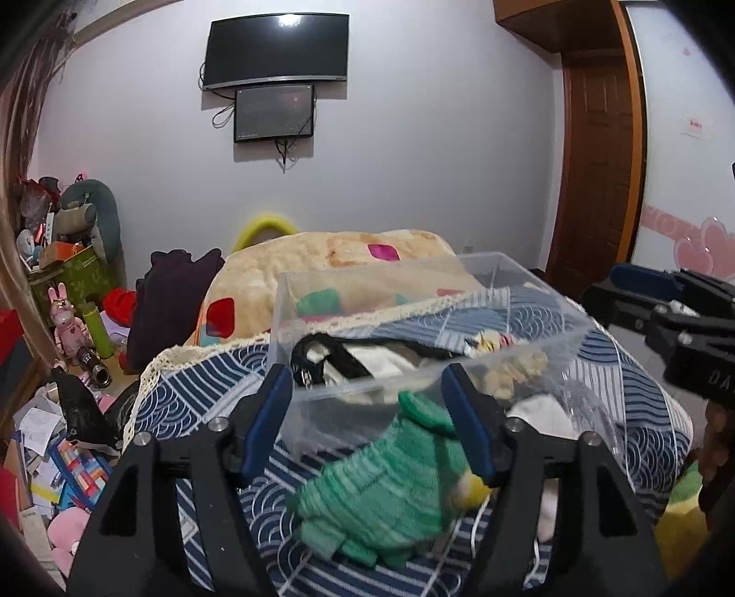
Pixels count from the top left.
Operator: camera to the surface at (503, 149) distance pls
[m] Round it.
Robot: 1.6 m.
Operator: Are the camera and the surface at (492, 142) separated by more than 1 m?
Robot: Yes.
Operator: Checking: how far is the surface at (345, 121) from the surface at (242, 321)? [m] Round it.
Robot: 1.2 m.
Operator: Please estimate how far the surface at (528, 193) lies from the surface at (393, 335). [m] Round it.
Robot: 2.1 m.
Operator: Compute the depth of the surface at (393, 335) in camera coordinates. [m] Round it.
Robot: 0.3 m.
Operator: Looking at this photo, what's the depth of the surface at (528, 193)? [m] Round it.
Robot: 1.8 m.
